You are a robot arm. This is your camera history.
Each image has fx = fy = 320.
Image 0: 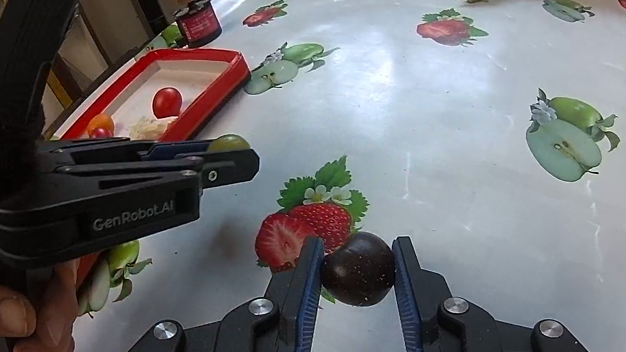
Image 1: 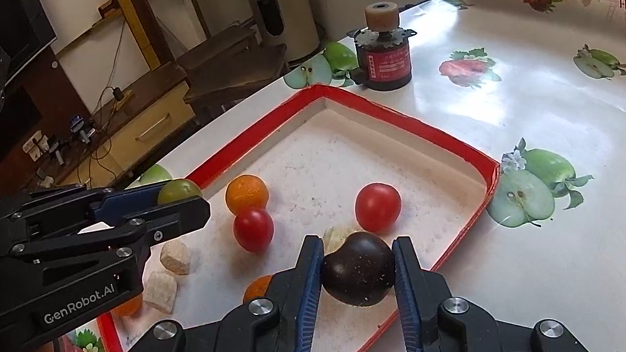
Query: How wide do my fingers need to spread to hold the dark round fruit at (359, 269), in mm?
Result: 28 mm.
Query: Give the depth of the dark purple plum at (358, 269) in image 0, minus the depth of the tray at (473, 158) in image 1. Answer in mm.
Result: -119 mm.
